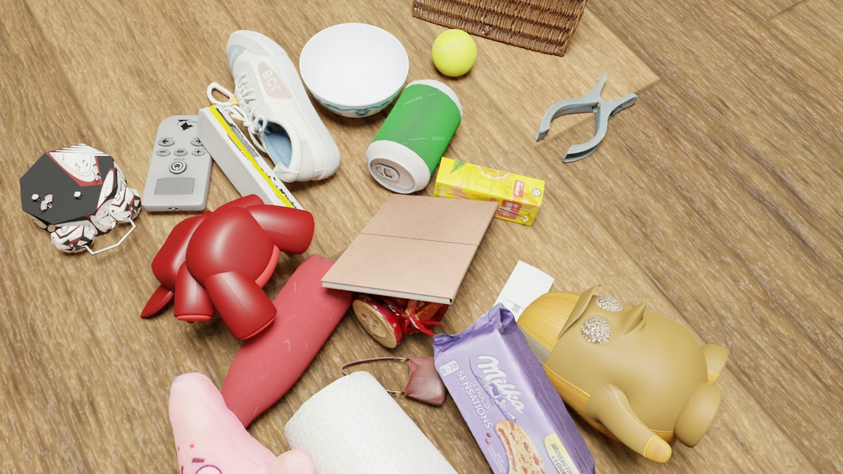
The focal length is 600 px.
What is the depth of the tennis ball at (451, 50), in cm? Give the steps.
Opposite edges: (454, 28), (454, 77)
Real span across the line of sight ≈ 7.0 cm
Span in the image = 77 − 28 = 49 px
Distance = focal length × real span / span in the image = 600 × 7.0 / 49 = 85.7 cm
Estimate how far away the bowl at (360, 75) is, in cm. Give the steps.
Opposite edges: (299, 70), (408, 70)
Real span across the line of sight ≈ 15.1 cm
Span in the image = 408 − 299 = 109 px
Distance = focal length × real span / span in the image = 600 × 15.1 / 109 = 83.1 cm
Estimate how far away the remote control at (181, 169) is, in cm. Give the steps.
Opposite edges: (187, 115), (172, 211)
Real span across the line of sight ≈ 12.7 cm
Span in the image = √((187 − 172)² + (211 − 115)²) = 97 px
Distance = focal length × real span / span in the image = 600 × 12.7 / 97 = 78.6 cm
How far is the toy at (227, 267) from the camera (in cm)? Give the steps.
Opposite edges: (142, 317), (311, 215)
Real span across the line of sight ≈ 21.9 cm
Span in the image = √((311 − 142)² + (317 − 215)²) = 197 px
Distance = focal length × real span / span in the image = 600 × 21.9 / 197 = 66.7 cm
